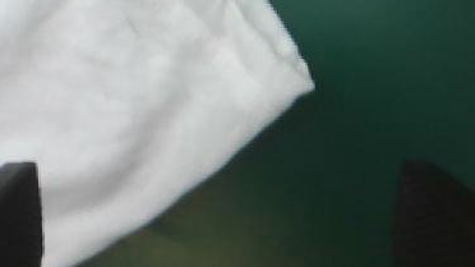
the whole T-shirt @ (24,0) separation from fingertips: 10.4 centimeters
